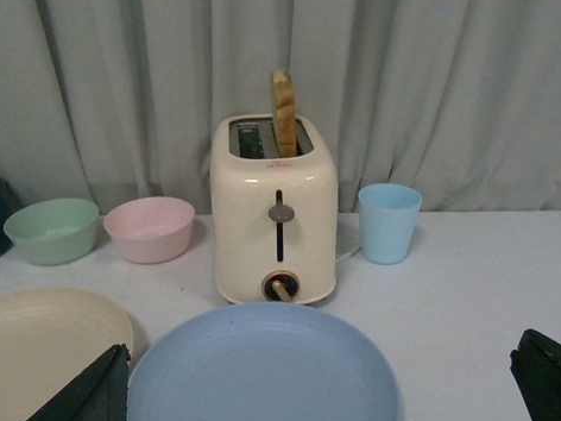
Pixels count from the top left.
1. Is the blue plate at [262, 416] left or right of the robot hand?
left
2. Estimate the distance from the fingertips to the toaster.
~354 mm
3. Measure how far the blue plate sits above or below the gripper's centerline in the wrist view.
256 mm down
4. Moving forward 80 mm along where it's aimed, does the hand stay short of the blue plate?
yes
